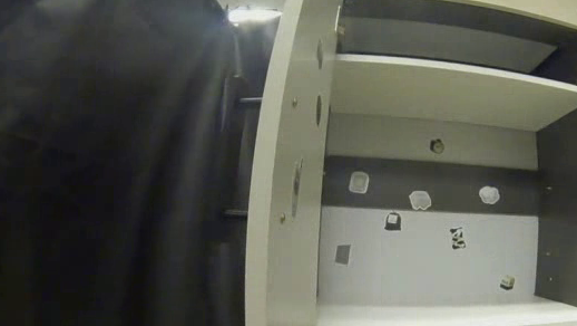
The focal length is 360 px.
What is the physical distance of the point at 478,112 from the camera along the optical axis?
0.634 metres

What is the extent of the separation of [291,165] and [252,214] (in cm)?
6.9

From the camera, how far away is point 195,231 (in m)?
0.964

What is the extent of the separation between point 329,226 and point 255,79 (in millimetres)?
667

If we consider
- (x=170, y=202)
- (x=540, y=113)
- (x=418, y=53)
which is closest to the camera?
(x=540, y=113)

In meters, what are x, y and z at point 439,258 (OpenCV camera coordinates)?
(0.294, 0.212, 0.630)

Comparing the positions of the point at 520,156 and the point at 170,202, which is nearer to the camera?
the point at 520,156

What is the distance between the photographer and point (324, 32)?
1.274ft

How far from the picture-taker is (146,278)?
2.624ft

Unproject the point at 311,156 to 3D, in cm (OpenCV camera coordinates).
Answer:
(2.2, -0.7, 35.1)

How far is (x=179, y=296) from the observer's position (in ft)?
2.849

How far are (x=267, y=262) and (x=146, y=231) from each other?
72.2cm

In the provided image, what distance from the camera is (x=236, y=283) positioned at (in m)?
0.953

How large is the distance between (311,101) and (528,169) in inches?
22.63

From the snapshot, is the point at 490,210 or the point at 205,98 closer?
the point at 490,210

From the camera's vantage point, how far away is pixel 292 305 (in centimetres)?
26.5

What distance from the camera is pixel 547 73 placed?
609 mm

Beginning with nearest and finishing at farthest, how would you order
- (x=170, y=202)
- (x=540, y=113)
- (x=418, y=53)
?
(x=540, y=113) → (x=418, y=53) → (x=170, y=202)

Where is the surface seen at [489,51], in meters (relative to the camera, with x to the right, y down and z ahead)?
(0.416, -0.296, 0.658)

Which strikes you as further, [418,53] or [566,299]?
[418,53]

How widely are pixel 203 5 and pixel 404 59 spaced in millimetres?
784

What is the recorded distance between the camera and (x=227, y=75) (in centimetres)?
116.4

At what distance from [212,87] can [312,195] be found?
86.1 centimetres
